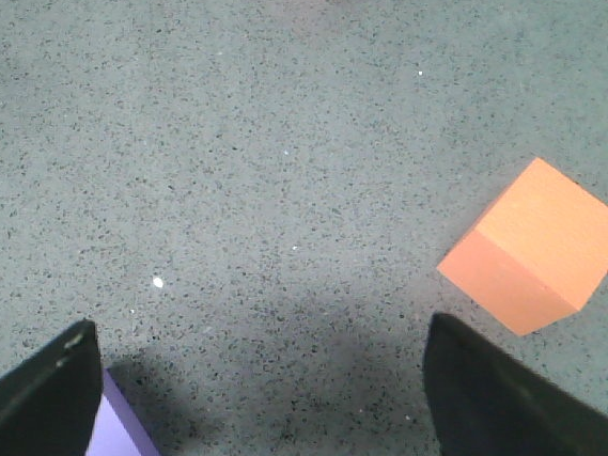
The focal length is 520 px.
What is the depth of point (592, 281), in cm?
25.5
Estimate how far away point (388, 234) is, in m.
0.328
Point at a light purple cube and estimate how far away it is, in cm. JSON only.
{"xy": [122, 454], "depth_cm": 21.5}
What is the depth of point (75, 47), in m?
0.379
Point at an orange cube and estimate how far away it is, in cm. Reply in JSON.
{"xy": [530, 262], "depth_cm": 25.8}
